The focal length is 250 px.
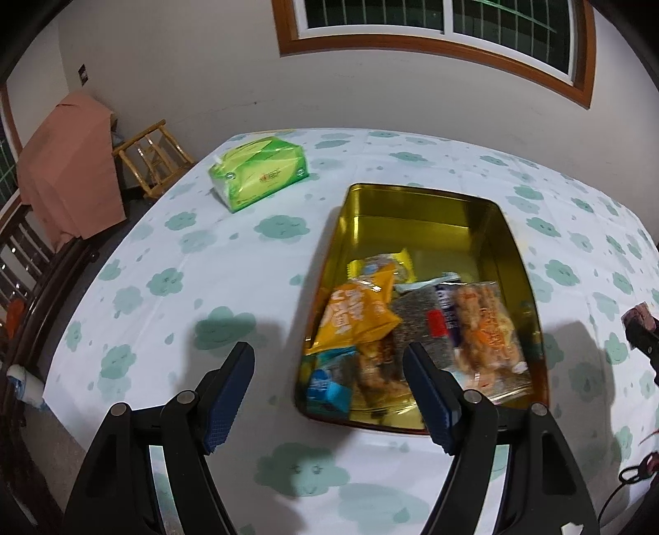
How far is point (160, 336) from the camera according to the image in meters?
0.223

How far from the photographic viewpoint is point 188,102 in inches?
41.73

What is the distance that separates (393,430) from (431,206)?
0.771 feet

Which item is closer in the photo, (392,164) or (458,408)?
(458,408)

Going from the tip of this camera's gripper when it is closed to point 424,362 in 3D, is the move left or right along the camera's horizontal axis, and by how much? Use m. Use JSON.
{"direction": "right", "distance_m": 0.038}

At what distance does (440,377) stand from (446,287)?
0.122 metres

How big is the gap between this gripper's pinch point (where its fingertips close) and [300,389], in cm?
3.9

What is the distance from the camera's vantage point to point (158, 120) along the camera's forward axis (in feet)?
3.827

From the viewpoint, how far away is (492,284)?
0.171m

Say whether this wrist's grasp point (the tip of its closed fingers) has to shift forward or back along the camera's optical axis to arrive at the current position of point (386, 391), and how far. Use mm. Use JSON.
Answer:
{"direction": "forward", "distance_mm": 31}

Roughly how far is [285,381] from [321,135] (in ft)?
1.671

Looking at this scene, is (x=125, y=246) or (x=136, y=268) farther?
(x=125, y=246)

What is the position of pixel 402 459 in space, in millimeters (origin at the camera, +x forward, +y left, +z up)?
(142, -53, -129)

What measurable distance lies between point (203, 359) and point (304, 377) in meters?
0.115

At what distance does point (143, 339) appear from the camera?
0.724 ft

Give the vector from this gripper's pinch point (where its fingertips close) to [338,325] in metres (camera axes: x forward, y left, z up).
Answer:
(0.049, -0.007, 0.002)

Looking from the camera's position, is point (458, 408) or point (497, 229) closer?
point (458, 408)

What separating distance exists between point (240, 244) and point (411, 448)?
27.8 cm

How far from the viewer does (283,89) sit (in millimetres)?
962

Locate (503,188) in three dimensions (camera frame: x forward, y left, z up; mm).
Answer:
(334, -297, 154)

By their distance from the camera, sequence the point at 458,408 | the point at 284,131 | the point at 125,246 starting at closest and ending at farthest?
the point at 458,408 < the point at 125,246 < the point at 284,131

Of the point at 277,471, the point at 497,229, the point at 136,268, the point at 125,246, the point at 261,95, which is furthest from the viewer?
the point at 261,95

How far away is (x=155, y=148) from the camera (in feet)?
3.617

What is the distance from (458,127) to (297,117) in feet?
2.551

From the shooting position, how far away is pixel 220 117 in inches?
44.37

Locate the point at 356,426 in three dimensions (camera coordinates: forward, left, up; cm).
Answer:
(12.5, -1.5, -8.3)

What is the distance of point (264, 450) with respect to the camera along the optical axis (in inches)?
6.09
